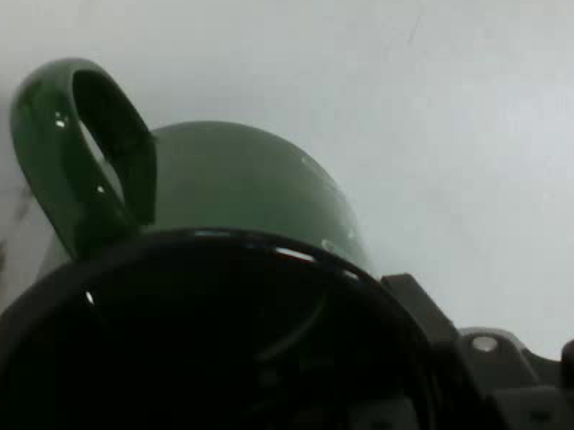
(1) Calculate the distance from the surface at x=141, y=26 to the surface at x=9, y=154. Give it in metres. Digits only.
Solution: 0.056
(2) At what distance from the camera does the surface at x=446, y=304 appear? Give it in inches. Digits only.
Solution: 10.7
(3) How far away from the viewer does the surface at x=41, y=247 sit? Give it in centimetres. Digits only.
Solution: 26.6
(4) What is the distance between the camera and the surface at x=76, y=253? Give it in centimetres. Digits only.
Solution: 14.3
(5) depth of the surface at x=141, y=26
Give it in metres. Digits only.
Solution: 0.260
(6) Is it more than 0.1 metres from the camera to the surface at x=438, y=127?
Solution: yes
